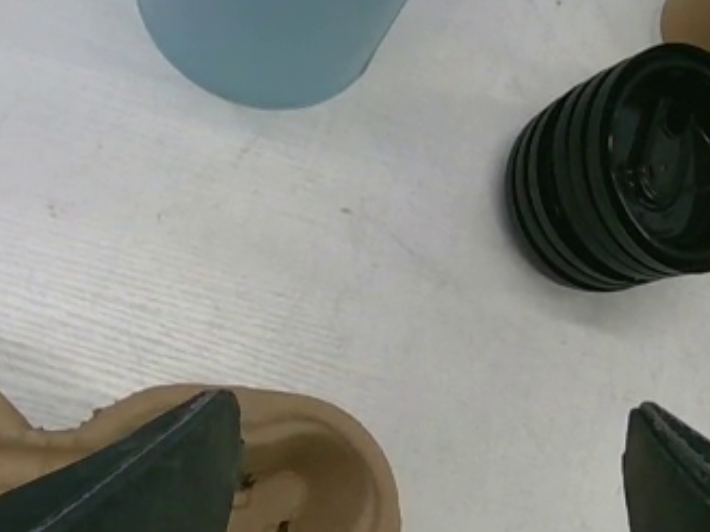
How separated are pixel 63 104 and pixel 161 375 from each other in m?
0.111

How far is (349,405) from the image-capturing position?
0.343m

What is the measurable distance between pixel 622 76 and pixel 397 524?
7.04 inches

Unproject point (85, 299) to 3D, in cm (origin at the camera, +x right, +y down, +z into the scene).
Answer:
(-9.9, 1.3, 32.8)

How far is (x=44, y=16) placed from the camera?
1.151 feet

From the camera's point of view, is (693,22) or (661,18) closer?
(693,22)

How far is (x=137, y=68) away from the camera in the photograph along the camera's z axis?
355 mm

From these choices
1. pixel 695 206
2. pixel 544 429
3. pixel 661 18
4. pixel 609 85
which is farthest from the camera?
pixel 661 18

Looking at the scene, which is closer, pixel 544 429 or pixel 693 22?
pixel 544 429

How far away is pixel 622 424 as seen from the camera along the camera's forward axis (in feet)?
1.221

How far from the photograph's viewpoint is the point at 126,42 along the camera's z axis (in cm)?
35.7

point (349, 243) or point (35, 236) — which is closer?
point (35, 236)

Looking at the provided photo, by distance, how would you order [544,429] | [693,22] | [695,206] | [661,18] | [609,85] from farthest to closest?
[661,18] > [693,22] > [544,429] > [695,206] > [609,85]

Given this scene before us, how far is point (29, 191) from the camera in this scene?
1.092 feet

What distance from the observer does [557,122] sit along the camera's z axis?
331 mm

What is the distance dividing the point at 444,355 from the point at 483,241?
55 millimetres

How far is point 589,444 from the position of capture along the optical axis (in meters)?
0.366

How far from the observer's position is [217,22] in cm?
31.4

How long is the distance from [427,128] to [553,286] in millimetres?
90

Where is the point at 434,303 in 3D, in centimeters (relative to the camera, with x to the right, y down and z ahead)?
(3.4, 1.6, 36.3)

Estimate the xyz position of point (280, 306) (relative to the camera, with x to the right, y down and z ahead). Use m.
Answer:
(-0.029, 0.016, 0.346)

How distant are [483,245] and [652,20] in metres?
0.163

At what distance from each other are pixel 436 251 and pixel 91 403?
5.92 inches
